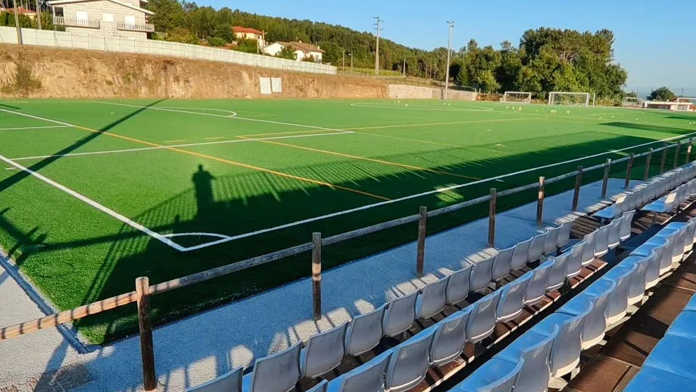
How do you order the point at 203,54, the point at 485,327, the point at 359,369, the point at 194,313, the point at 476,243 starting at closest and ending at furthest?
1. the point at 359,369
2. the point at 485,327
3. the point at 194,313
4. the point at 476,243
5. the point at 203,54

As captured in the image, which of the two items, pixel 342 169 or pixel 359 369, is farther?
pixel 342 169

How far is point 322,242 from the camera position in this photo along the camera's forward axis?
645cm

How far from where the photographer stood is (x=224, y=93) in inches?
2389

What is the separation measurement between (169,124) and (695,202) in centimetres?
2551

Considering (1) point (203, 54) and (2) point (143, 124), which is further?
(1) point (203, 54)

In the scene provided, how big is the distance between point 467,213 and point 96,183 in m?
9.86

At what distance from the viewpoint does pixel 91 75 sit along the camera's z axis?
5106 centimetres

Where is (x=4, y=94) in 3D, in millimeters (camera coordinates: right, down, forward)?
(-30962, -9153, 45818)

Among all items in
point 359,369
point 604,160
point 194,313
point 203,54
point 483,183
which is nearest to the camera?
point 359,369

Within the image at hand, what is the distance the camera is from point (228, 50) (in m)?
66.2

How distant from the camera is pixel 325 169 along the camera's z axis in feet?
55.5

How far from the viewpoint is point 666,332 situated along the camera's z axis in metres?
4.59

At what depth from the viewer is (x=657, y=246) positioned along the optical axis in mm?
7085

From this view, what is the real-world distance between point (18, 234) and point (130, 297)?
20.5ft

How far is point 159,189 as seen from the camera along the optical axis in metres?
13.5

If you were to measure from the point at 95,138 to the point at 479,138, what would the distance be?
738 inches

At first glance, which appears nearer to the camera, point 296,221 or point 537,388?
point 537,388

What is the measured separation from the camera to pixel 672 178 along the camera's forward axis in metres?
12.9

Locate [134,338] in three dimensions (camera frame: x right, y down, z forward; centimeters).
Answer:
(-250, 167, 590)

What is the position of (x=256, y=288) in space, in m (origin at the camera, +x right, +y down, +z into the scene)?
(-1.35, 1.36, 7.41)

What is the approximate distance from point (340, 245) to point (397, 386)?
17.7 feet

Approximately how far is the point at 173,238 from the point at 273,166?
7984 millimetres
